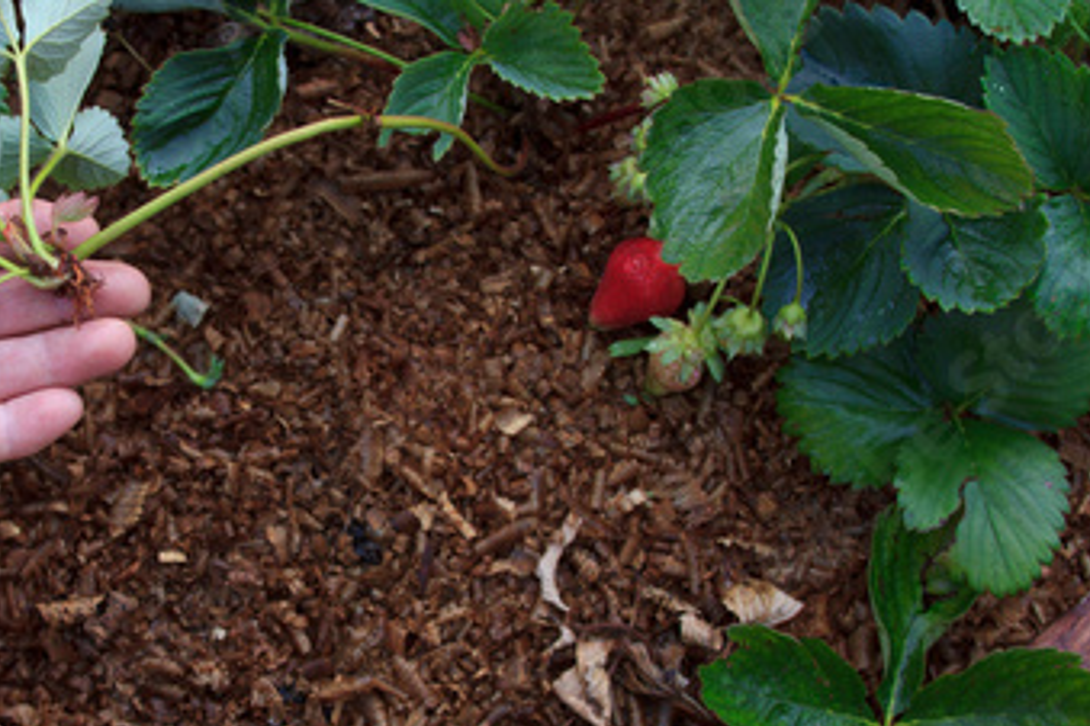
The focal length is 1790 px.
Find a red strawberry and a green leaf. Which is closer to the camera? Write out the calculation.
Red strawberry: at (638, 287), depth ≈ 61.6 cm
Green leaf: at (924, 146), depth ≈ 53.2 cm
Comparison: 53.2 < 61.6
Answer: green leaf
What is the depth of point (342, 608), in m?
0.628
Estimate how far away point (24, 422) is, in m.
0.600
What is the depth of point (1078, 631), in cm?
62.2
